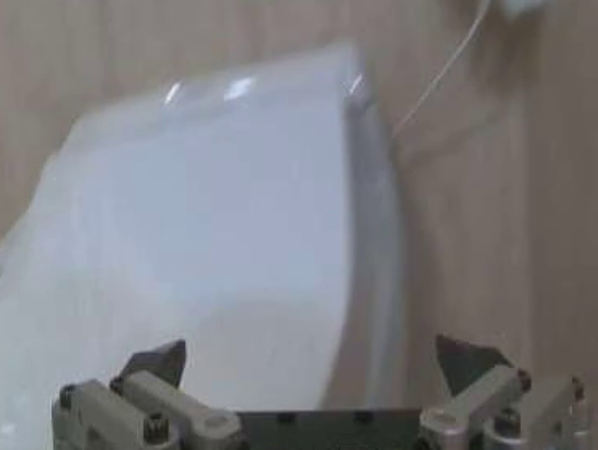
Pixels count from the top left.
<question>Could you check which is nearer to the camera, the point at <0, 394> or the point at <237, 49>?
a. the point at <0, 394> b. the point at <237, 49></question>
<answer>a</answer>
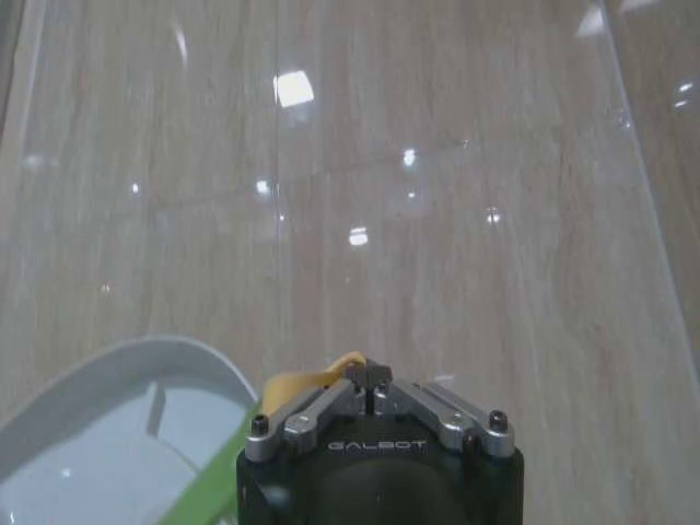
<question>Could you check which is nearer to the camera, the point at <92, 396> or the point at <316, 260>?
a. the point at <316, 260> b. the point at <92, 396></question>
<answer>b</answer>
